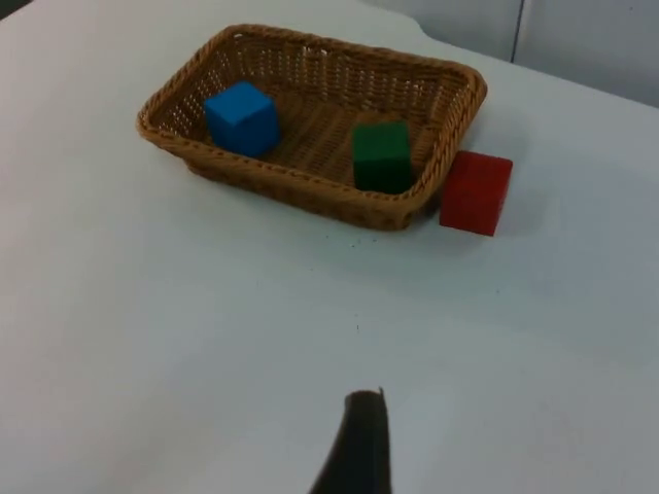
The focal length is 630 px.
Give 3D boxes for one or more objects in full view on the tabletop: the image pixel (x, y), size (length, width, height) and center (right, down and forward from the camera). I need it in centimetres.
- red block: [475, 189]; [4.9, 4.8, 5.0]; [12.7, -4.3, 54.7] cm

